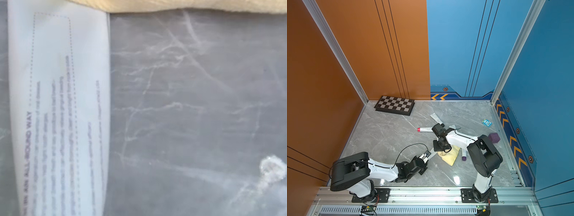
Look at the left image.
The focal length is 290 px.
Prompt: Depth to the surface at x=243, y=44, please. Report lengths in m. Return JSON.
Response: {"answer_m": 0.130}

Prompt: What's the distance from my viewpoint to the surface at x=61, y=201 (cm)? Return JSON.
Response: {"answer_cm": 9.4}

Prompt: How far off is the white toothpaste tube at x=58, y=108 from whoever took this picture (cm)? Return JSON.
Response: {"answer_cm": 10.6}

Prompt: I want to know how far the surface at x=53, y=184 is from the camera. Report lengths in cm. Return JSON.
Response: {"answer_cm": 9.6}

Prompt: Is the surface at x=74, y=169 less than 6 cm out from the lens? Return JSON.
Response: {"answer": false}

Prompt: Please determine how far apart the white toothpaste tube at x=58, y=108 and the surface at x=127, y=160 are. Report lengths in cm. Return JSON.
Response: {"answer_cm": 3.2}

